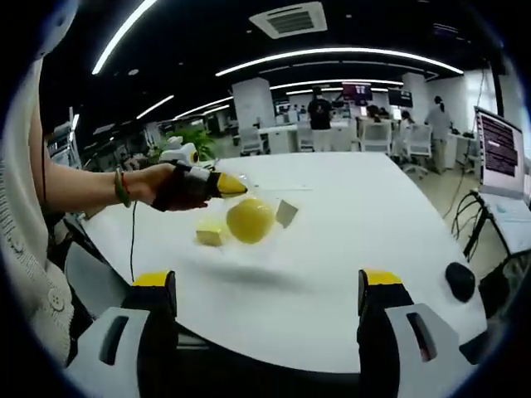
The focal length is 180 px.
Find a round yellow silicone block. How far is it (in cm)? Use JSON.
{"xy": [250, 220], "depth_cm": 28.0}
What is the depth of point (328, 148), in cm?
287.5
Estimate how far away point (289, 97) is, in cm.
488.8
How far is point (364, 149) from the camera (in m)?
2.393
